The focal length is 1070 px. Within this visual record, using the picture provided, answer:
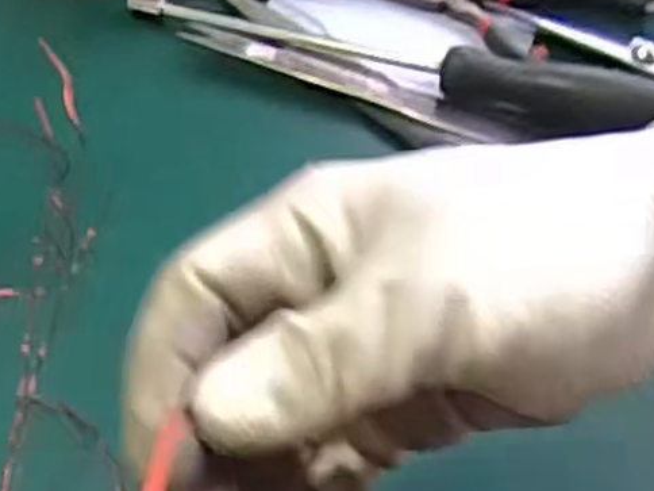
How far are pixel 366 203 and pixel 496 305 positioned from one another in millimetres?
38

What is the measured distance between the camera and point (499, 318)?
21.9 centimetres

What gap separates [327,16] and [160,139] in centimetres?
10.7

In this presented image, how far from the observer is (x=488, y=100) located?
1.463 feet

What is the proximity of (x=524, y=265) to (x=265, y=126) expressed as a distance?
23.6 cm

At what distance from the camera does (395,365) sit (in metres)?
0.22

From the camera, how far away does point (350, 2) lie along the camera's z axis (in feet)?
1.63

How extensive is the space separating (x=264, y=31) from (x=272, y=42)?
0.01 meters

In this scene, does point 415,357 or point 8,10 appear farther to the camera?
point 8,10

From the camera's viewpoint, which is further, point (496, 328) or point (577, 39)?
point (577, 39)

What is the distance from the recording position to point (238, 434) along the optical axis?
0.711ft

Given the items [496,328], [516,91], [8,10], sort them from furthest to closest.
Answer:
[8,10] > [516,91] > [496,328]

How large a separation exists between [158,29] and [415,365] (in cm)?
30.5

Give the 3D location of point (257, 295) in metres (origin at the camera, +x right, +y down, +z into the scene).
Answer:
(-0.015, 0.011, 0.233)

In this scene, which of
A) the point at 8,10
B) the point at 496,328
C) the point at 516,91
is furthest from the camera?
the point at 8,10

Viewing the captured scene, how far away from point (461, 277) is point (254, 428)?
0.169 ft

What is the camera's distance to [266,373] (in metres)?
0.22

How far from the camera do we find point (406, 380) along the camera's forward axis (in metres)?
0.22

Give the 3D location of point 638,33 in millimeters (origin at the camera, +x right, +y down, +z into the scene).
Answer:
(134, -92, 471)

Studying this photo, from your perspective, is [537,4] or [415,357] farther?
[537,4]

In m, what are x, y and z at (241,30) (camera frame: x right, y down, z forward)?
(-0.039, -0.097, 0.479)

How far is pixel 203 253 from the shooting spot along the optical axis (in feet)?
0.77

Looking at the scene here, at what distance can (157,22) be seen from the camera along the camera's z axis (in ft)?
1.60
